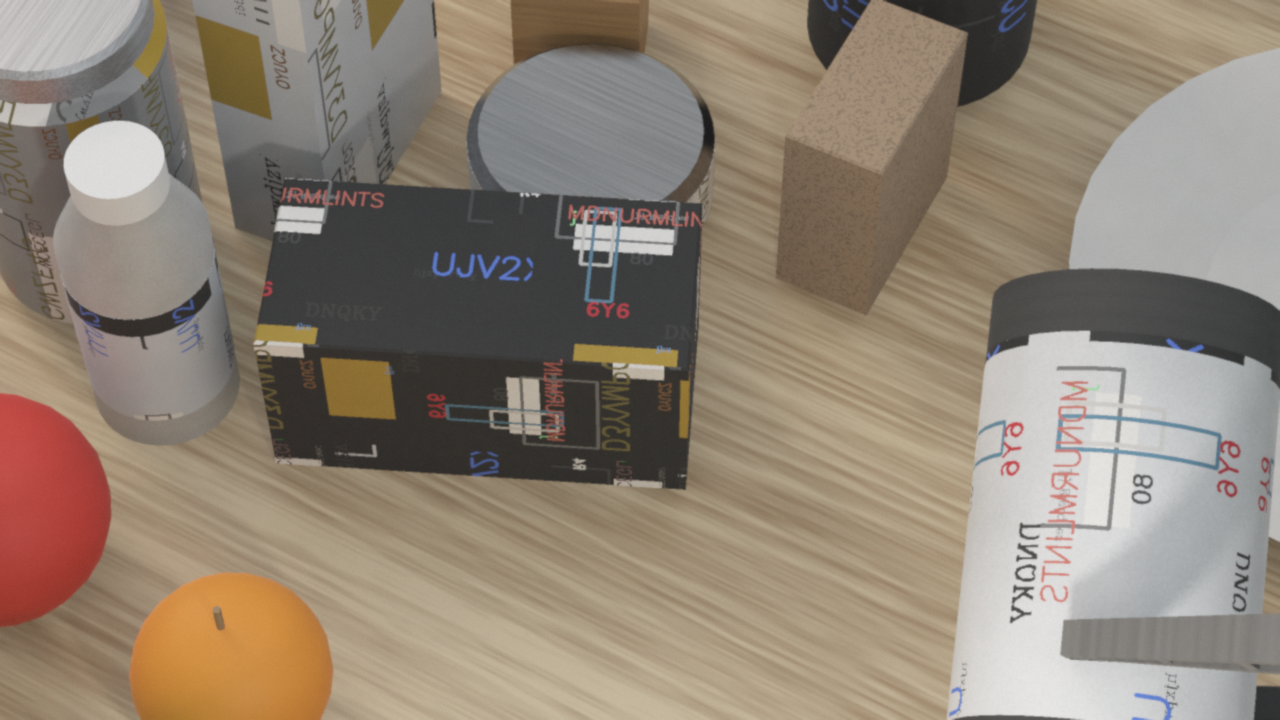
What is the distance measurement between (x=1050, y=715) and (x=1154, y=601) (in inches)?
1.35

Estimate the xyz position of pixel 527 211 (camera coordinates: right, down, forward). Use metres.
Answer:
(-0.036, -0.047, 0.914)

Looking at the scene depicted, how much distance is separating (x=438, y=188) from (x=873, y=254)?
146 millimetres

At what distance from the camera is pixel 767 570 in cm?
91.9

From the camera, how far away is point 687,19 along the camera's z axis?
3.454 ft

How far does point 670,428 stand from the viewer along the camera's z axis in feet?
2.973

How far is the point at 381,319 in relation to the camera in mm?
890

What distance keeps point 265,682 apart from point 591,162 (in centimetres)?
22.7

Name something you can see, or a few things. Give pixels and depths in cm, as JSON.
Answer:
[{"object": "bottle", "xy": [144, 289], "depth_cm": 87.7}]

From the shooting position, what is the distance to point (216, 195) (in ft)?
3.299

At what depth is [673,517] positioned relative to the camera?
0.930 m

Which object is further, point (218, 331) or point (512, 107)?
point (512, 107)

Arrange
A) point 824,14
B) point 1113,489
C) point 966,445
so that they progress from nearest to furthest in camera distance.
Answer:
point 1113,489, point 966,445, point 824,14

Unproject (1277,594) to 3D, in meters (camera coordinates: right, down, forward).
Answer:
(0.203, 0.075, 0.914)

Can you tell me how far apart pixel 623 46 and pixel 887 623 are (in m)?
0.235

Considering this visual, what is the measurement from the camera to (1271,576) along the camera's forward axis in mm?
918

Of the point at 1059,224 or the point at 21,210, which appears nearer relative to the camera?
the point at 21,210

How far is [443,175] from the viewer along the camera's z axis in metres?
1.011
